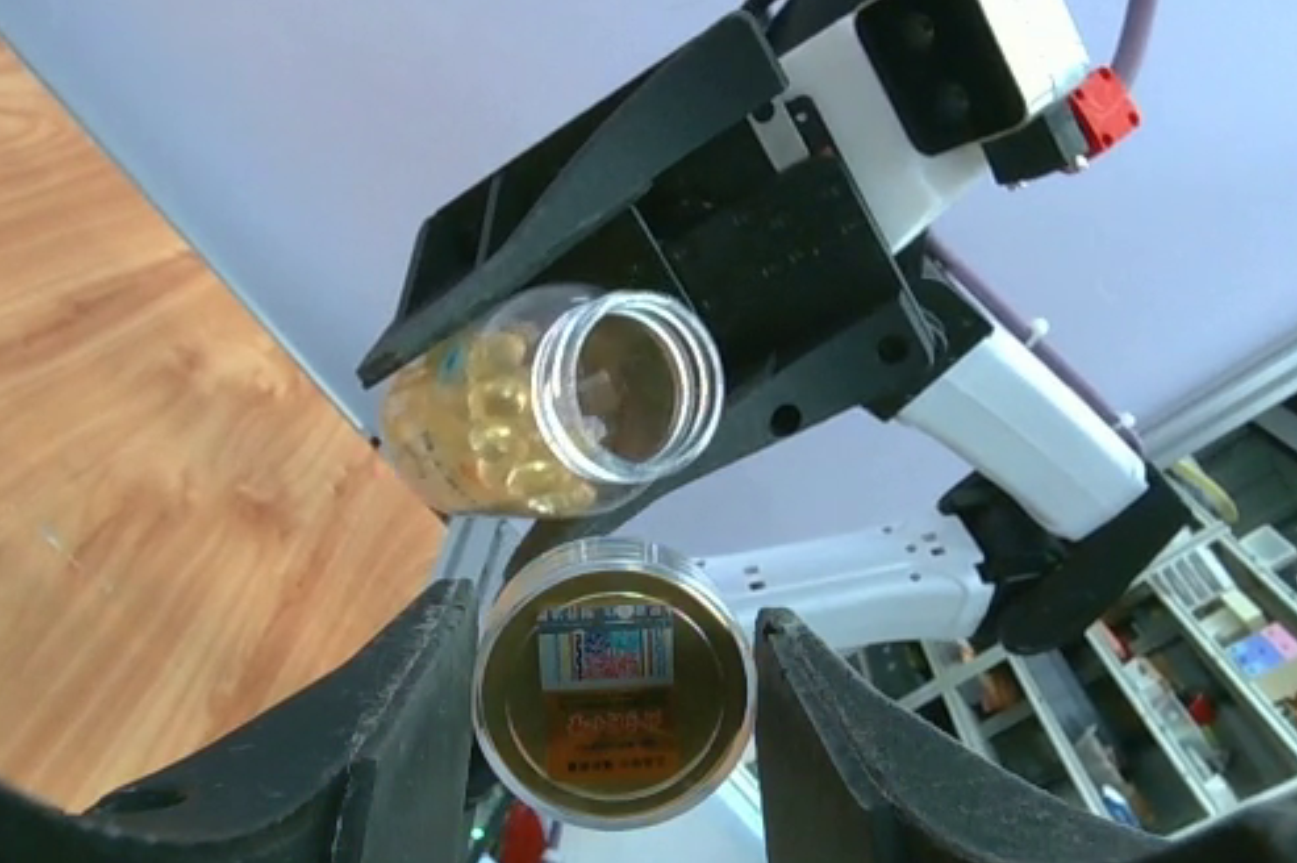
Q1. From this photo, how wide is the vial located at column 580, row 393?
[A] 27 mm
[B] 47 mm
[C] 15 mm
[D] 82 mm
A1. B

